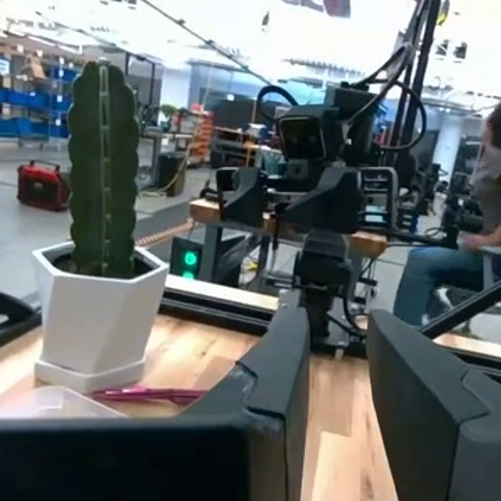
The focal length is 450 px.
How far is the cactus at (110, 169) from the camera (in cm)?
45.7
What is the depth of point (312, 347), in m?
0.699
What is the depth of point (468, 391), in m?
0.067
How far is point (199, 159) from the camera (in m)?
5.389
